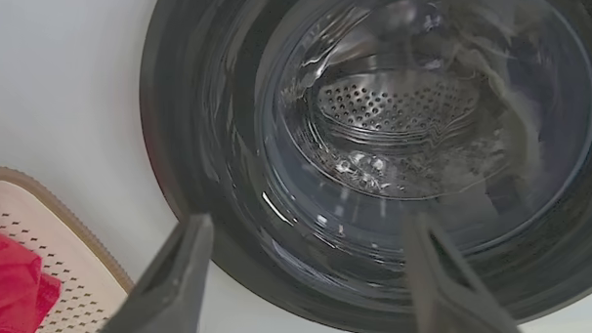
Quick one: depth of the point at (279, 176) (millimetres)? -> 479mm
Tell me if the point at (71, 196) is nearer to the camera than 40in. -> yes
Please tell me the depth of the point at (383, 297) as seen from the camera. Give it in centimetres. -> 50.9cm
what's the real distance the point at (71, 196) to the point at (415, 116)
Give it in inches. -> 15.2in
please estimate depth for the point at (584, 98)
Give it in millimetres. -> 384mm
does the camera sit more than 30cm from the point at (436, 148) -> yes
